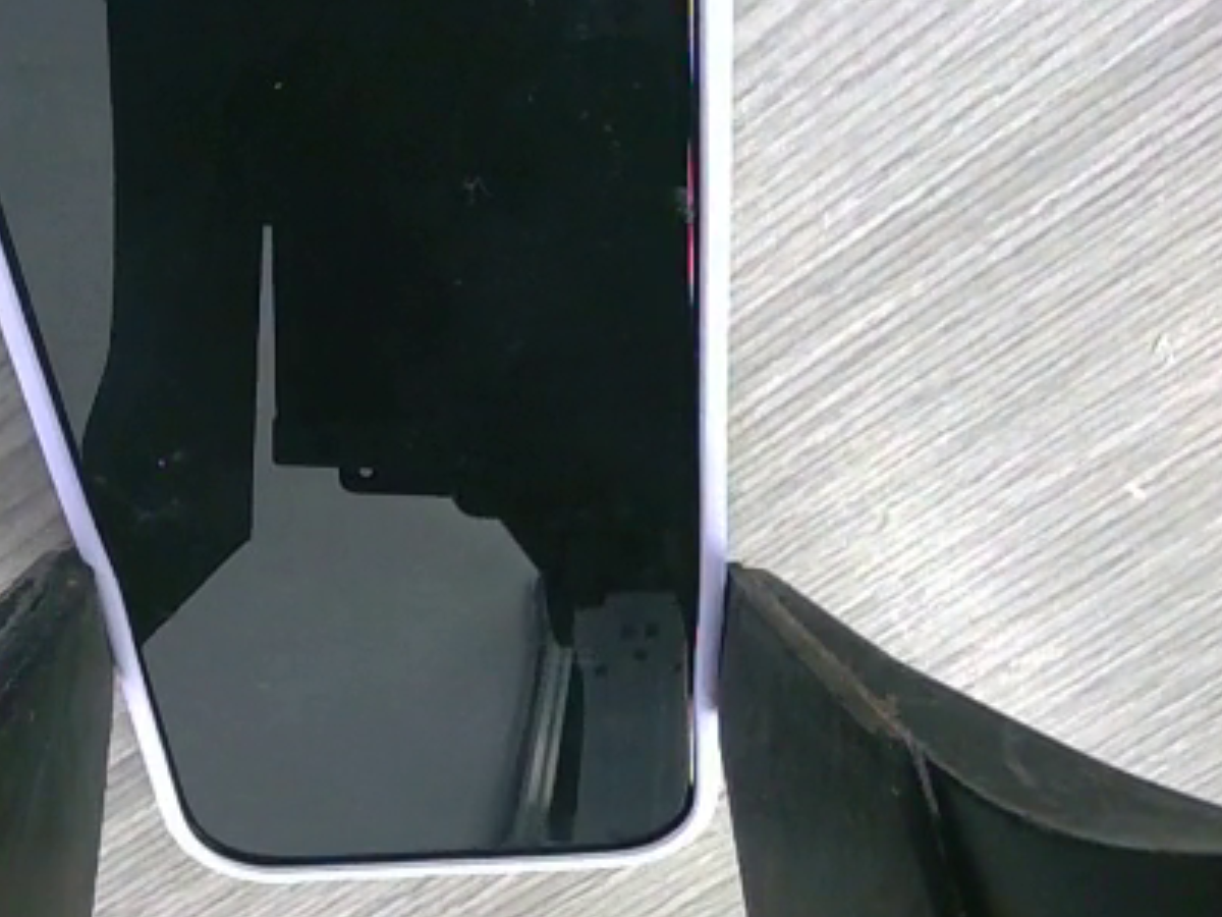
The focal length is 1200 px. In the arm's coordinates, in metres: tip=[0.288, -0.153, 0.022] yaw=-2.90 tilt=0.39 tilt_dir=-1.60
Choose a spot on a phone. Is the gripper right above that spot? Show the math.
Phone: pixel (316, 10)
Where the gripper would land: (424, 584)
Error right in the picture ≈ -0.011 m
Error up in the picture ≈ 0.069 m
Picture right, in the arm's axes = (cos(yaw), sin(yaw)) = (cos(-2.90), sin(-2.90)) = (-0.971, -0.239)
Picture up, in the arm's axes = (-sin(yaw), cos(yaw)) = (0.239, -0.971)
Move = error right × picture right + error up × picture up = -0.011 × (-0.971, -0.239) + 0.069 × (0.239, -0.971) = (0.027, -0.064) m
Target = tip + move = (0.288, -0.153) + (0.027, -0.064) = (0.315, -0.217) m
Length of the move = √(0.027² + (-0.064)²) = 0.069 m
Lined up (within 0.02 m)? 0.069 ≥ 0.02, so no
